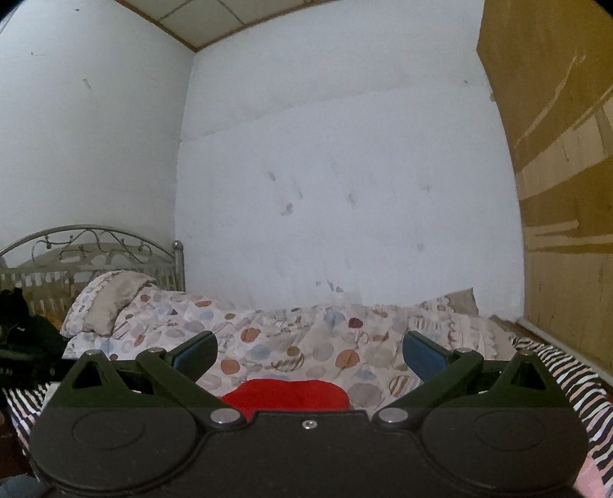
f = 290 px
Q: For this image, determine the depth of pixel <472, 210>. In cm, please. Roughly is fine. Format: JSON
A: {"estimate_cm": 134}
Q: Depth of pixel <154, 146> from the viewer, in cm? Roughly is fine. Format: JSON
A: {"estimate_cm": 179}
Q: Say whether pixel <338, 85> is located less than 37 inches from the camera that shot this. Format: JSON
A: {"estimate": false}
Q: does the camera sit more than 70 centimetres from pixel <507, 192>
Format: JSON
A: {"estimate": true}
